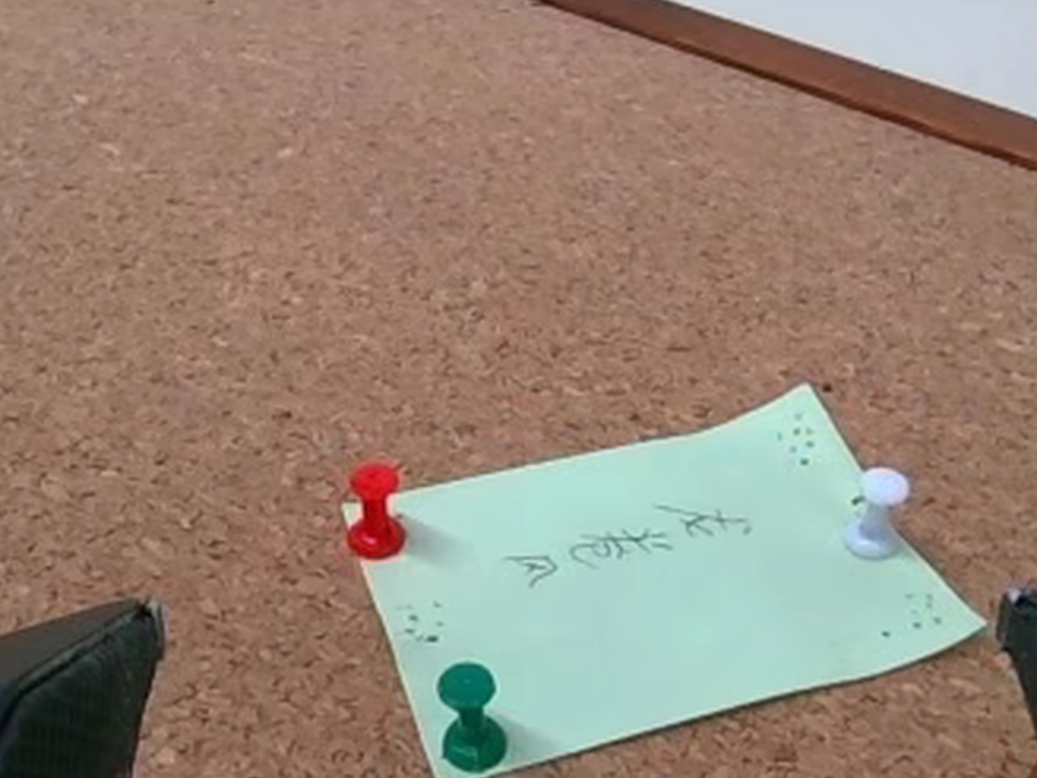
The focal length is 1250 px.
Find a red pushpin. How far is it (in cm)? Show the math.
Location: (371, 539)
Edges: (376, 463), (376, 558)
Span in the image = 558 − 463 = 95 px
Actual span ≈ 1.4 cm
Depth = focal length × actual span ÷ span in the image = 1250 × 1.4 ÷ 95 = 18.4 cm
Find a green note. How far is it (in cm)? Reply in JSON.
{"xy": [652, 586], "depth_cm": 17.1}
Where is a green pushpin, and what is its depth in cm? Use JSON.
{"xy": [478, 744], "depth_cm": 15.2}
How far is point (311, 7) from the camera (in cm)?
31.0
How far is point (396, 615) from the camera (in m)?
0.167
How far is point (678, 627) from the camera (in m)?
0.166
